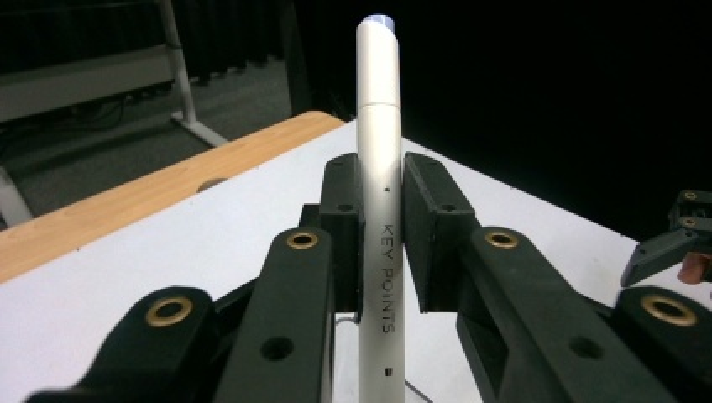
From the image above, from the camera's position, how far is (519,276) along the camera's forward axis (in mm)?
64

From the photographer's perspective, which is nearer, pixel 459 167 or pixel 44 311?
pixel 44 311

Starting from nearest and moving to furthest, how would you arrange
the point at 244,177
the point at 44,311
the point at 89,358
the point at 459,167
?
the point at 89,358 → the point at 44,311 → the point at 244,177 → the point at 459,167

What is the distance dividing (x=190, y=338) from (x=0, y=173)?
185.4 centimetres

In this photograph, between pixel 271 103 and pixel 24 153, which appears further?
pixel 271 103

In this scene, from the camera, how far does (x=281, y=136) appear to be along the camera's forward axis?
55.3 cm

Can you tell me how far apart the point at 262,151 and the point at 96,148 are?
1.565 metres

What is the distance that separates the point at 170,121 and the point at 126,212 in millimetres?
1703

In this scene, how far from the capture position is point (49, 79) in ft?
4.472

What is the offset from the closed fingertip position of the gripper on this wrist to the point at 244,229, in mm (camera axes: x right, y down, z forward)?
(-124, 26, 259)

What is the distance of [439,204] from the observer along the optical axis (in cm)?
8.1

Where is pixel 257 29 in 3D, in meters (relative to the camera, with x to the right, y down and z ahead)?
(-0.643, -1.127, 2.370)

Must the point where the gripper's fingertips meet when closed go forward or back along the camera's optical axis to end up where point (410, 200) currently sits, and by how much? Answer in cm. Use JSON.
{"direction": "back", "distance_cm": 1.8}

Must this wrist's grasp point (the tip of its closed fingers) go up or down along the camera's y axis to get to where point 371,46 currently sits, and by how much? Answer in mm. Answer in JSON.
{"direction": "up", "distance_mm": 44}

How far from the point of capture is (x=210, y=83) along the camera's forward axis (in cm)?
233.0

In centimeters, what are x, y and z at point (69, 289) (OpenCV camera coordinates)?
(-23.8, 7.3, 30.0)

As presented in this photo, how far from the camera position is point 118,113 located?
1924mm

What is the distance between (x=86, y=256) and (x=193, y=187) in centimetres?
14.2

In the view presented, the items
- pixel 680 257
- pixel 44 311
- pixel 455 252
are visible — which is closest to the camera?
pixel 455 252

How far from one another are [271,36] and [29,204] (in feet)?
5.659

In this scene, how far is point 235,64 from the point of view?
7.829ft

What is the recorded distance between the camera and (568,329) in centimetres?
5.3

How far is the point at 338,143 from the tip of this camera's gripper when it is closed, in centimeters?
41.3

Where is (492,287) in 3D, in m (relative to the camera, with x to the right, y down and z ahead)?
(0.024, 0.015, 0.065)

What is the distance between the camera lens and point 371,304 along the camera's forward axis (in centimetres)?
9.4

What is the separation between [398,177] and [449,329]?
0.778ft

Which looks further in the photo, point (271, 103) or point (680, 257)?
point (271, 103)
